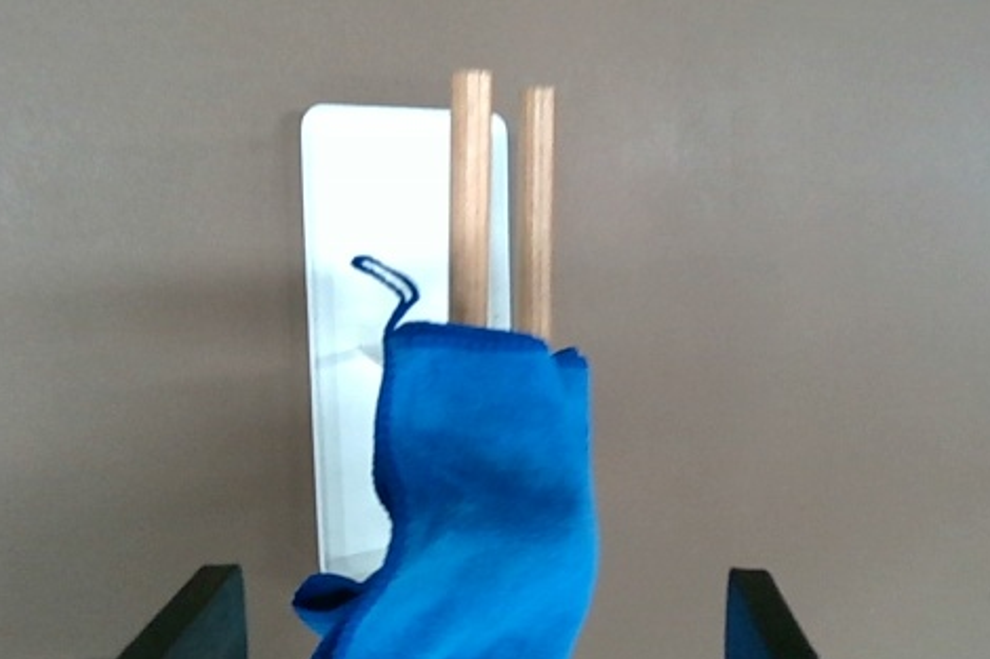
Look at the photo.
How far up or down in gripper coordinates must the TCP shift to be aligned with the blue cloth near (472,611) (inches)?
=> 2.1 inches down
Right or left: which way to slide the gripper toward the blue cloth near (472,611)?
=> left
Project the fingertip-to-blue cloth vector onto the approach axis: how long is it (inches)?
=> 4.6 inches
